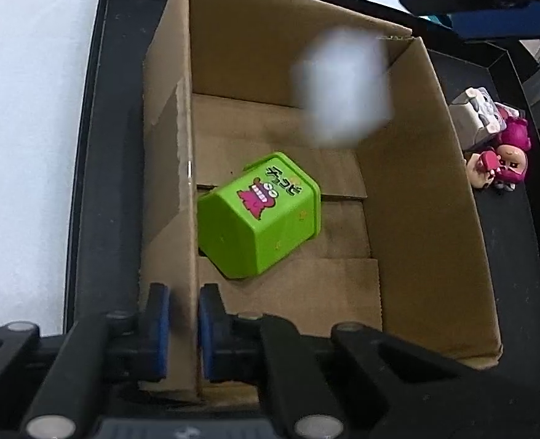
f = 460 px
From the camera's viewpoint, is the green toy cube at (x=259, y=215) closer in than the charger at (x=345, y=95)? Write 1 for yes and 0 for no.
=> 1
From the camera's viewpoint, is the open cardboard box at (x=166, y=169) closer in than the black tray at (x=99, y=144)? Write 1 for yes and 0 for no.
=> 1
From the camera's viewpoint, is pixel (x=19, y=348) closer in than pixel (x=195, y=92)? Write 1 for yes and 0 for no.
=> 1
